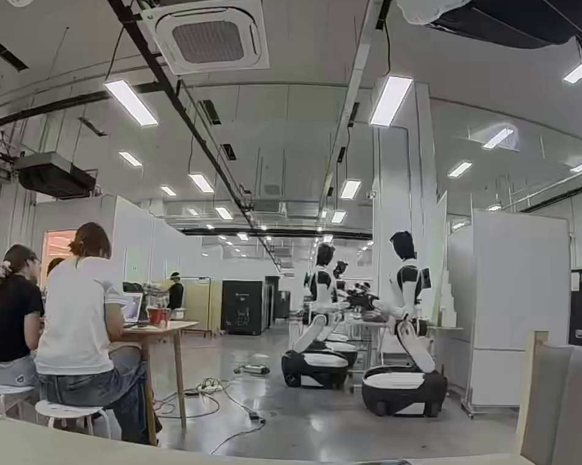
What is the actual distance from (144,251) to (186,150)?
252.6 cm

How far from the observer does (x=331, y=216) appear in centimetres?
808.6

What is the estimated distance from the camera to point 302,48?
526.1 cm

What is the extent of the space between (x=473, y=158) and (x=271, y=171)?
4764 mm

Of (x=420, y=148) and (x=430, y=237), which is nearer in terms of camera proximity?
(x=430, y=237)

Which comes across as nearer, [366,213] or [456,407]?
[456,407]

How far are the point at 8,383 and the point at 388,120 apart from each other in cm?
480.2

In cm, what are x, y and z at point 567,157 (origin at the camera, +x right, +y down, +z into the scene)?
(630.4, -215.5, 646.0)

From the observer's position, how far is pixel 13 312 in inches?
50.96

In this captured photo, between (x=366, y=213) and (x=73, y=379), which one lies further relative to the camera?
(x=366, y=213)

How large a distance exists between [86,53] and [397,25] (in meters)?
4.633

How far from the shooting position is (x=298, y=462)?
771 millimetres

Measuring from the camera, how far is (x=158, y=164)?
817.0 cm

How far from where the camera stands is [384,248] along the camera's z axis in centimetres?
569.0

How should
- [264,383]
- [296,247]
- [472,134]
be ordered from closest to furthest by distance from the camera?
[264,383]
[472,134]
[296,247]

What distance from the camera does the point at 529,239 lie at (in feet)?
8.474

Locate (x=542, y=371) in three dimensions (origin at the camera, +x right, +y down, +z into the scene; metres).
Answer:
(0.695, 0.337, 0.735)

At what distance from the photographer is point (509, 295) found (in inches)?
100.21

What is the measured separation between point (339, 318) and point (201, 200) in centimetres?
605.6

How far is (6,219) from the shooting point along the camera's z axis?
5.841 meters

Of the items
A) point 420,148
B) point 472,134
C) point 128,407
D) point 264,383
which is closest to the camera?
point 128,407

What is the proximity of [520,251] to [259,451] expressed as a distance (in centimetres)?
260.3

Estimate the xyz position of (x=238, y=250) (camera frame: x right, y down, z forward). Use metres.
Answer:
(-1.193, 0.396, 7.967)
